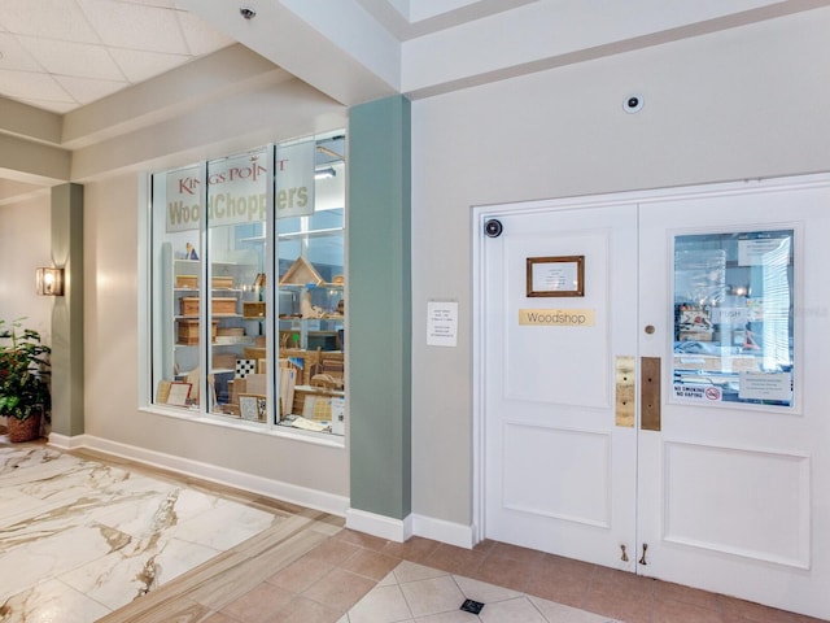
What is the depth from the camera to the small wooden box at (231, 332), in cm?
416.6
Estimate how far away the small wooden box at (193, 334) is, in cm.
448.0
